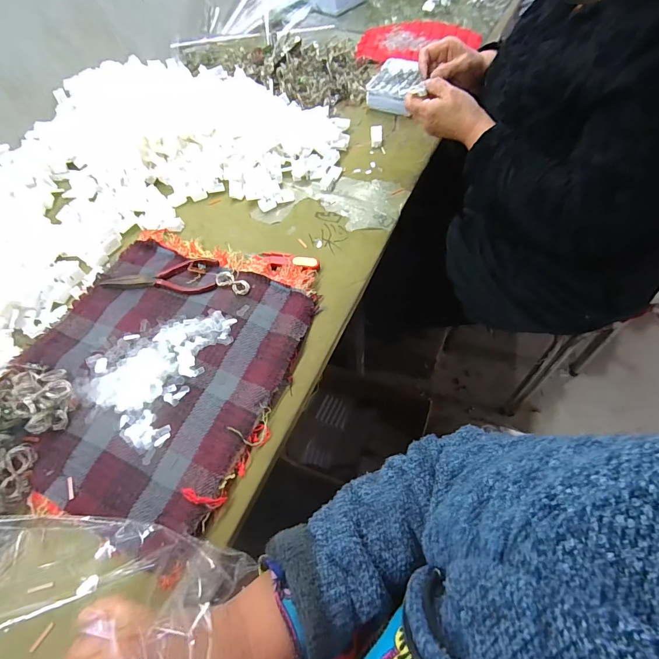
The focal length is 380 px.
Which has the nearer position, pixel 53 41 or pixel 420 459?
pixel 420 459

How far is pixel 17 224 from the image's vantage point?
0.57 meters

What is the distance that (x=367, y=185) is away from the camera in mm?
608

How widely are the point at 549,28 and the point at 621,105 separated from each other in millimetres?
203

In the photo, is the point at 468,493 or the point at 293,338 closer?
the point at 468,493

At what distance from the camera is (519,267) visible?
649 millimetres

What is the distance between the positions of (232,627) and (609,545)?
23.5 centimetres

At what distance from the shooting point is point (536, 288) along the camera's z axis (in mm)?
645

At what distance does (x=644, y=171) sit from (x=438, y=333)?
2.473 ft

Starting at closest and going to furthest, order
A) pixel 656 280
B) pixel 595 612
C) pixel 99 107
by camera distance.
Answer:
pixel 595 612
pixel 656 280
pixel 99 107

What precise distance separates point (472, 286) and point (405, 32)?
650 mm

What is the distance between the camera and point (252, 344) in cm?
43.6

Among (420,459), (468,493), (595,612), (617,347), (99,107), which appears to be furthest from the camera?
(617,347)

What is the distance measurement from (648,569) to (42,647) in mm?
441

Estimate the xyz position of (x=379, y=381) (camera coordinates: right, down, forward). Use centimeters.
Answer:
(15.6, 16.1, 116.2)

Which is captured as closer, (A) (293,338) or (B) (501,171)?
(A) (293,338)

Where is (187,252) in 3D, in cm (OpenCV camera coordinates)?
(-19.7, -10.6, 52.1)

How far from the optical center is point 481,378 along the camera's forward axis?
1.25 m

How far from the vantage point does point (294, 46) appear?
78.1cm

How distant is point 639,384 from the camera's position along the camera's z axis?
1.20 m

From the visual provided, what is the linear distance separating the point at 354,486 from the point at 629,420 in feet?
3.76

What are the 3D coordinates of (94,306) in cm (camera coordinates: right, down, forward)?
(-30.2, -3.0, 48.3)

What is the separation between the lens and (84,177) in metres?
0.65
